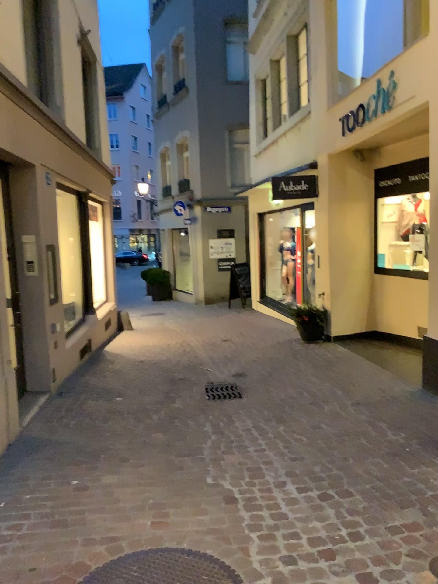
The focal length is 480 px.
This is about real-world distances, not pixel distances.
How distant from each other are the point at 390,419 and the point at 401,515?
143 cm

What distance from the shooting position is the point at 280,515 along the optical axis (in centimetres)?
256

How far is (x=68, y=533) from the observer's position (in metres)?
2.42

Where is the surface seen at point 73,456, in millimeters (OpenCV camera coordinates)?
(-1011, 1190, 3377)

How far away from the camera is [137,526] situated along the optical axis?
97.4 inches

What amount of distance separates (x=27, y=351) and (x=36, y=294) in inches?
19.4

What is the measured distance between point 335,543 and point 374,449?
119 cm

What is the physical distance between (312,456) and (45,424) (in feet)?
7.17

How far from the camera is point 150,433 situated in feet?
12.5

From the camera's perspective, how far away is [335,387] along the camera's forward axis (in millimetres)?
4727

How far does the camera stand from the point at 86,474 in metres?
3.09

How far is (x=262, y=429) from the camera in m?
3.88

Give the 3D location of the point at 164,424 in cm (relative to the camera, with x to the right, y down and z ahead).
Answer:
(-45, 115, 402)

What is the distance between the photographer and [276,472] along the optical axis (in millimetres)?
3088

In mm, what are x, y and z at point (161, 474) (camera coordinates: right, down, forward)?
(-356, 1201, 3080)

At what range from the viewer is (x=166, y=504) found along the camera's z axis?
2705mm
